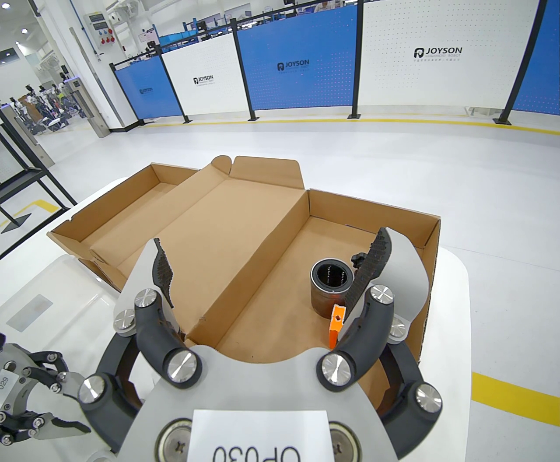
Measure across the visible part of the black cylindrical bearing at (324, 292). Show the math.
Physical size ≈ 8.0 cm
Edges: (316, 313), (338, 259)
Apparent size = √((338 - 316)² + (313 - 259)²) = 58 px
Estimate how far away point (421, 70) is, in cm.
184.8
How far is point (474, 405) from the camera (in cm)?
57.6
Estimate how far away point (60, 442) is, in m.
0.238
